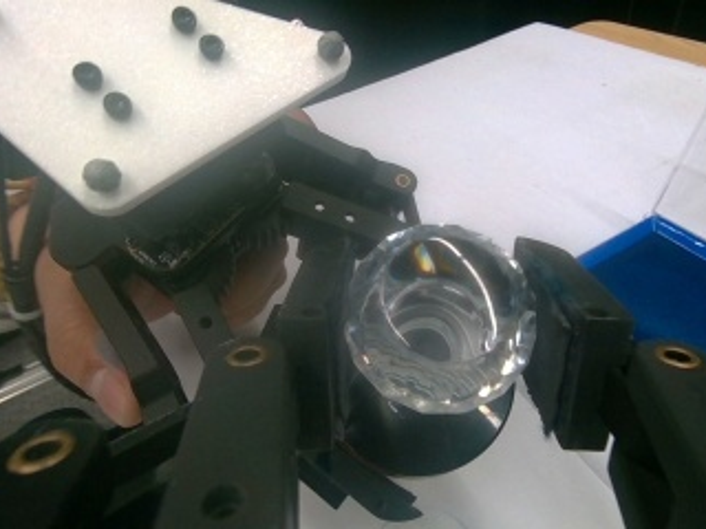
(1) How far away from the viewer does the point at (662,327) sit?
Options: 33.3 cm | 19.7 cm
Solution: 19.7 cm
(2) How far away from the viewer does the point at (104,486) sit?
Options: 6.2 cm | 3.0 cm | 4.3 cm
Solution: 6.2 cm
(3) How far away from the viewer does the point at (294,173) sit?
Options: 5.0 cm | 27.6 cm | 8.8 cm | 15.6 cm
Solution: 15.6 cm
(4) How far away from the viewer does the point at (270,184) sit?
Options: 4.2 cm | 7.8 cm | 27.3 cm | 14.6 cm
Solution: 14.6 cm
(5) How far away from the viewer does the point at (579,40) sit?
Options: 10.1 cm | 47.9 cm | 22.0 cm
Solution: 47.9 cm
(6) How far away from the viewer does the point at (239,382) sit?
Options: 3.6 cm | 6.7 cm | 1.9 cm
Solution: 6.7 cm
